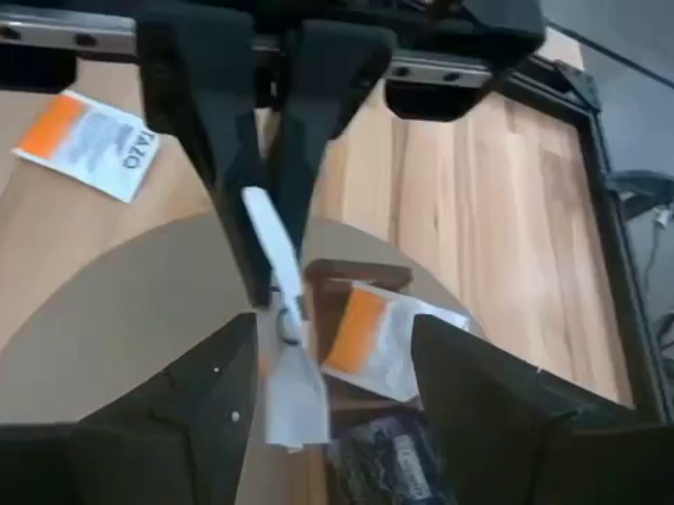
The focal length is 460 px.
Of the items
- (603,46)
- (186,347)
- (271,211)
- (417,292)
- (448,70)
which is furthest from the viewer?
(603,46)

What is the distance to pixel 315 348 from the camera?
0.870ft

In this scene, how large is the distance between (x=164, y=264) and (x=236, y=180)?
196 millimetres

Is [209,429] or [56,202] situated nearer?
[209,429]

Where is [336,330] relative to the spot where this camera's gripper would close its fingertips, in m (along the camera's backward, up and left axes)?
(-0.170, -0.029, 0.002)

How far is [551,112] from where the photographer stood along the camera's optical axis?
1.843ft

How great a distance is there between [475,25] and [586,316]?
1.240ft

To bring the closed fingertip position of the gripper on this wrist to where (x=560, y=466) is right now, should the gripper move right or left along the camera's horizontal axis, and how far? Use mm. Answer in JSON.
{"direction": "right", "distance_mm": 27}

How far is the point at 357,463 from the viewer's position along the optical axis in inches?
9.32

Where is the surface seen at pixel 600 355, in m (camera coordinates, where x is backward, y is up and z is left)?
(-0.429, -0.093, -0.236)

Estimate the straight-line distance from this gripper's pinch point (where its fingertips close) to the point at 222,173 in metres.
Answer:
0.05

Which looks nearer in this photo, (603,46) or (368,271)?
(368,271)

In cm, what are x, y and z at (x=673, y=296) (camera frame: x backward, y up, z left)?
(-193.6, -17.9, -134.4)

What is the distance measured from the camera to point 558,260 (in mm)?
460

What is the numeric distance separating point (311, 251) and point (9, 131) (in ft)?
0.73

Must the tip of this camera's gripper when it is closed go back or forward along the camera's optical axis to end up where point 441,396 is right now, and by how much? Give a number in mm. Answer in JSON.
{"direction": "back", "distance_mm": 17}

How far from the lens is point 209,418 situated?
0.06 m

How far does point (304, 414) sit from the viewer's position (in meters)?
0.11

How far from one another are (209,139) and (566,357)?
393mm

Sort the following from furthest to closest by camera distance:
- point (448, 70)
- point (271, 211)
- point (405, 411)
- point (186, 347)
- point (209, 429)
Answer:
point (186, 347) → point (405, 411) → point (448, 70) → point (271, 211) → point (209, 429)

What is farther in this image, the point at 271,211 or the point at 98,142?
the point at 98,142

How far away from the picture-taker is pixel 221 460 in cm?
6.9

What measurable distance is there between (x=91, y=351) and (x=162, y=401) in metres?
0.23

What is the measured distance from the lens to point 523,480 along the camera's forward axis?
68 mm

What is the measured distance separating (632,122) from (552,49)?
7.323ft

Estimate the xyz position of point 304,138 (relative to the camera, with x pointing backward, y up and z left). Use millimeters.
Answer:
(-128, 32, 10)

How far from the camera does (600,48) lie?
2.66 m
